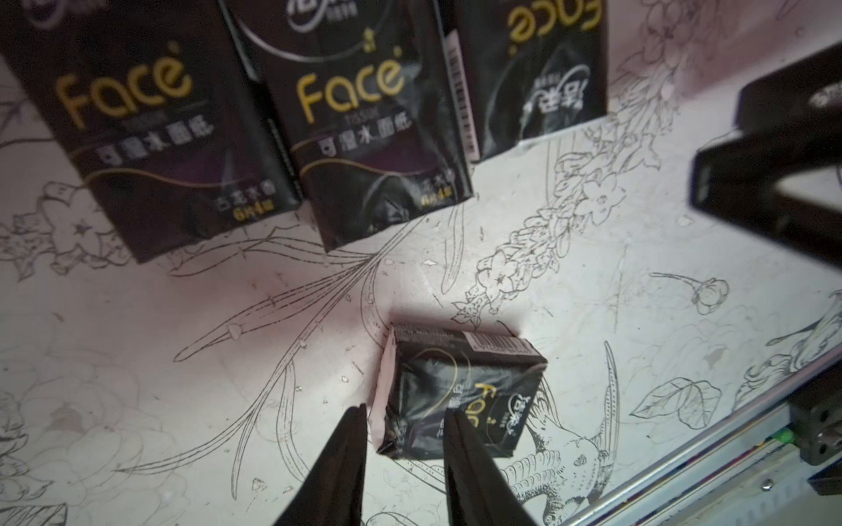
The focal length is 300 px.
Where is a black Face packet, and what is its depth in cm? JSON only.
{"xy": [349, 57], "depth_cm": 7.1}
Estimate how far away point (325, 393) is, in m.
0.127
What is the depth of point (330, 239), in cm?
8.3
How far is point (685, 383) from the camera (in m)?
0.171
